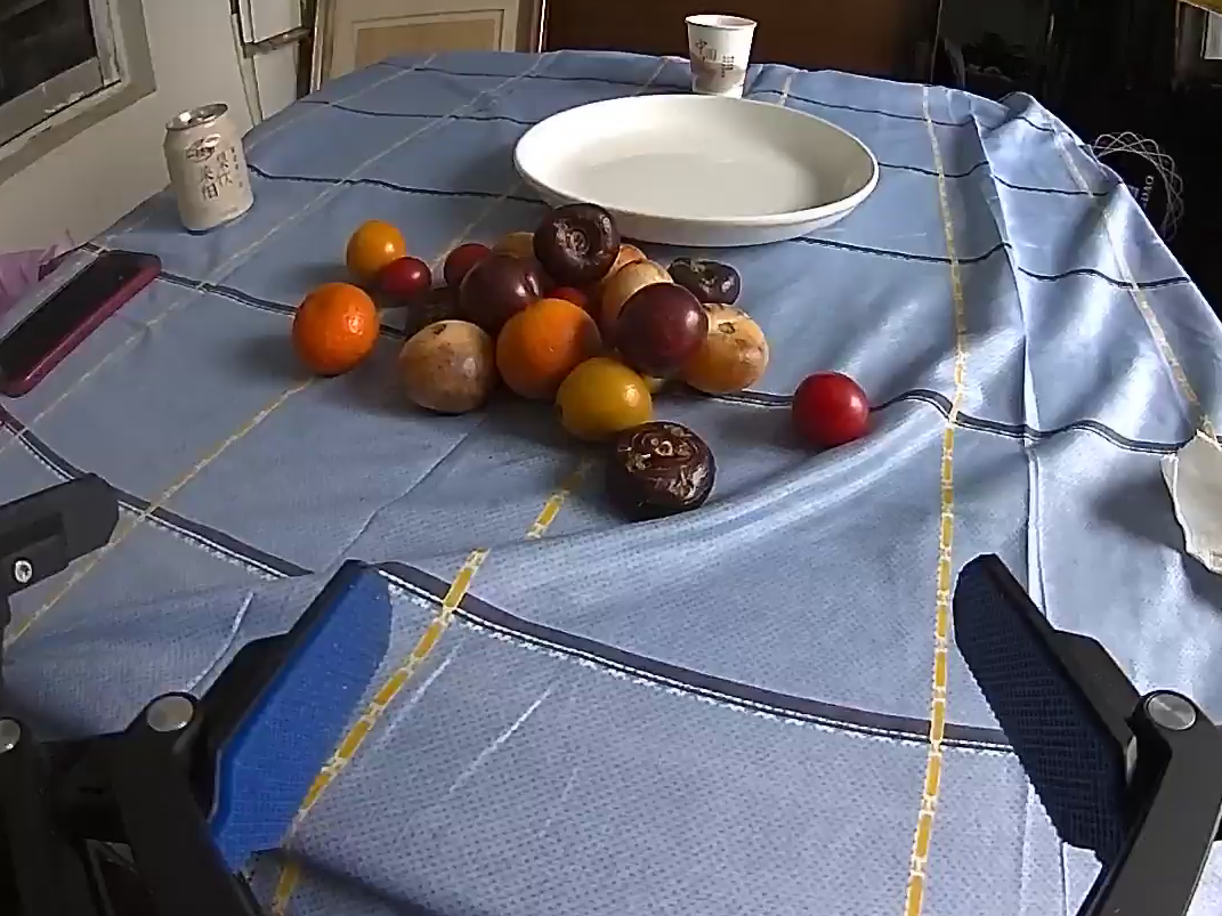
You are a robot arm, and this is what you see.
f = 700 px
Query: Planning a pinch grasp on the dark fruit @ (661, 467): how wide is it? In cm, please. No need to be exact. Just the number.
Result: 4
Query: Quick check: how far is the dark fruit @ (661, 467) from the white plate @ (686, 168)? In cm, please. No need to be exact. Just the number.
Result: 33
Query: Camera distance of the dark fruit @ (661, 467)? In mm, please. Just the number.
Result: 255
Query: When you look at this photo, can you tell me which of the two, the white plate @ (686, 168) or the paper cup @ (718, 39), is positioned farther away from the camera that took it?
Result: paper cup
